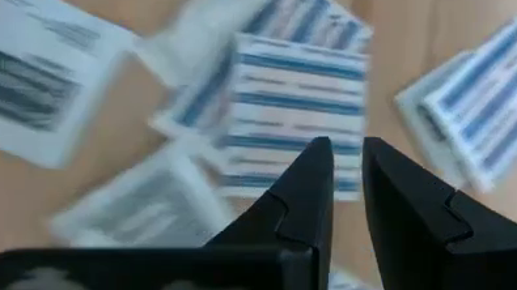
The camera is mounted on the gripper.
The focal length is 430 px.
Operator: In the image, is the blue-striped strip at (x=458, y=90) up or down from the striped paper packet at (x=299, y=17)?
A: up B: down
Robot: B
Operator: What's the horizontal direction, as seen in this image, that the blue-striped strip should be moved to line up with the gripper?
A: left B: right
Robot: A
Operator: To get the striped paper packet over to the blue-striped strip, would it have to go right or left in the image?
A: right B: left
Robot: A
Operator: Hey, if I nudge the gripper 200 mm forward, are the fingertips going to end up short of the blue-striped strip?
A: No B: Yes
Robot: A
